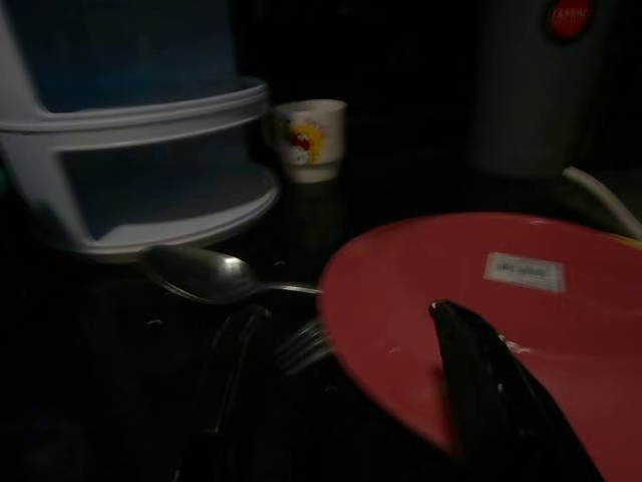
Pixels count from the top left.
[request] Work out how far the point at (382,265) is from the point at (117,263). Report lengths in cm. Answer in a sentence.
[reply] Taking depth into account, the point at (382,265) and the point at (117,263) are 21.2 cm apart.
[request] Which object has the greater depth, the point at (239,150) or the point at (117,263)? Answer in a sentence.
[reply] Of the point at (239,150) and the point at (117,263), the one with the larger depth is the point at (239,150).
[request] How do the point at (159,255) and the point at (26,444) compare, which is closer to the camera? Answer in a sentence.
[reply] Between the point at (159,255) and the point at (26,444), the one closer to the camera is the point at (26,444).
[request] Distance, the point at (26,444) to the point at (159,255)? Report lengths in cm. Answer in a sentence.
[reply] The real-world distance between the point at (26,444) and the point at (159,255) is approximately 10.6 cm.
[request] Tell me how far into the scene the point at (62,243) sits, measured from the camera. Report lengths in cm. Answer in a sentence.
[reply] Seen from the camera, the point at (62,243) lies at a depth of 31.6 cm.
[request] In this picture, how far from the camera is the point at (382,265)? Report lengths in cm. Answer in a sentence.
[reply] The z-distance from the camera to the point at (382,265) is 24.3 cm.
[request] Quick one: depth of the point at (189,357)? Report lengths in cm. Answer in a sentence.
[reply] In this image, the depth of the point at (189,357) is roughly 22.2 cm.
